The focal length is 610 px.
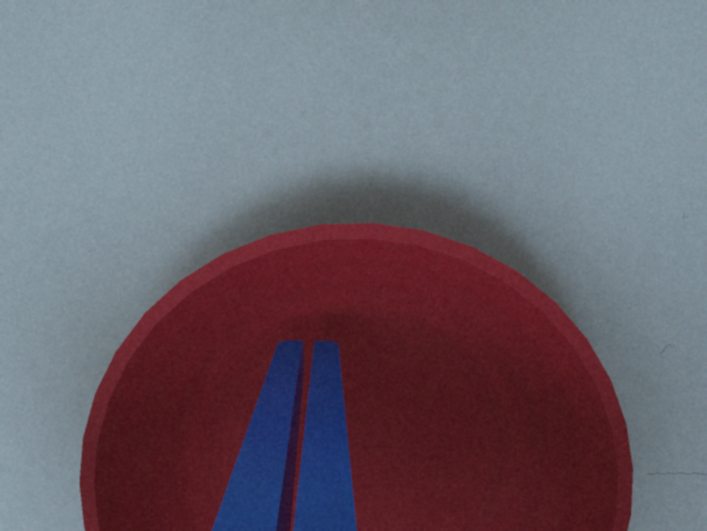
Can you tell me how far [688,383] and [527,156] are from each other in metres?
0.066

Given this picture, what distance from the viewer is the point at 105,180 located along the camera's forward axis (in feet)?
0.449

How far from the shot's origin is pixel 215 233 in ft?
0.454

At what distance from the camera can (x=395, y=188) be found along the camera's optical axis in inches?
5.37

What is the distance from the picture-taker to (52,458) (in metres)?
0.147

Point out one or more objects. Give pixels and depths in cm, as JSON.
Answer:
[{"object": "bowl", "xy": [420, 389], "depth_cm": 14.0}]

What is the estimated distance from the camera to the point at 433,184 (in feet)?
0.447

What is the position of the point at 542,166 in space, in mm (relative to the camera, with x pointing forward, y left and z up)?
(135, -42, 22)

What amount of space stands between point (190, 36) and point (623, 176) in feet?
0.327

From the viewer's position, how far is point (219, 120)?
0.135 meters

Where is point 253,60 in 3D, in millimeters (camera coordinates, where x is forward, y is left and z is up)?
(132, 22, 45)

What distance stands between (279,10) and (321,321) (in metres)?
0.068

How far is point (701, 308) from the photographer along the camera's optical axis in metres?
0.140

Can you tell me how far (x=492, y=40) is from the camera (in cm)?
13.1

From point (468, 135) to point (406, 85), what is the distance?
18 millimetres
